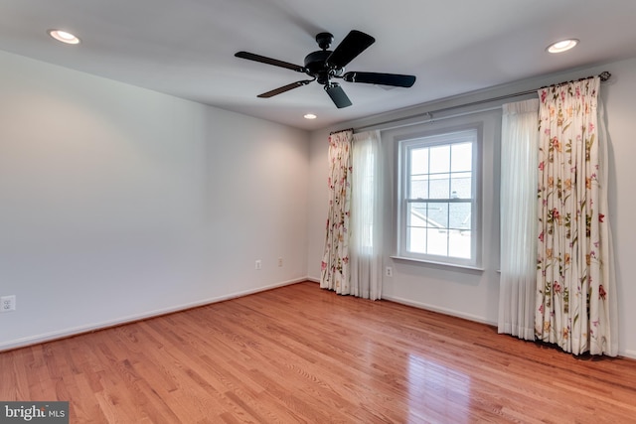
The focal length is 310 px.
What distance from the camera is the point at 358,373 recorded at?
2.25 m

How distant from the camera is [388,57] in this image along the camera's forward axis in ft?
8.14

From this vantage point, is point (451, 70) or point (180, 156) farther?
point (180, 156)

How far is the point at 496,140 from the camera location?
3137mm

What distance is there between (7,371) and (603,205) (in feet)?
15.3

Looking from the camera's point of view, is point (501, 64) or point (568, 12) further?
point (501, 64)

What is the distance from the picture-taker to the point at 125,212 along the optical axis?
10.2 feet

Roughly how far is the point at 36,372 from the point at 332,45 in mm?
3181

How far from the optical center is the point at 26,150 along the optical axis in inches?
102

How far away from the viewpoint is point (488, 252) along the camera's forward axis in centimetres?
320

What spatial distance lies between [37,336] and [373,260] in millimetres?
3440

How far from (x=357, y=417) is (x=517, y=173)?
8.30ft

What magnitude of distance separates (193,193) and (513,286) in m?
3.53

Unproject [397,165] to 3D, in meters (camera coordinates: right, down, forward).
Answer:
(1.01, -0.59, 3.91)

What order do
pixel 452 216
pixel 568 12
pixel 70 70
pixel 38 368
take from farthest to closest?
pixel 452 216 > pixel 70 70 > pixel 38 368 > pixel 568 12

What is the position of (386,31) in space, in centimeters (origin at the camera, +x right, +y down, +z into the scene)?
(47, -124, 212)

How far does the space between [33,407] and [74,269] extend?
4.18ft

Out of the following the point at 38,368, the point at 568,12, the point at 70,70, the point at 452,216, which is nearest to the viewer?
the point at 568,12

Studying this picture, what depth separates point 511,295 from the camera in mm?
2951

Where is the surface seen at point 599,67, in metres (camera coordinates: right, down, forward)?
(2.34, -1.21, 2.57)

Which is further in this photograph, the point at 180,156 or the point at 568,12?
the point at 180,156

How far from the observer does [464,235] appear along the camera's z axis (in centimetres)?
343

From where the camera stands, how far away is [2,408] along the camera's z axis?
6.01ft
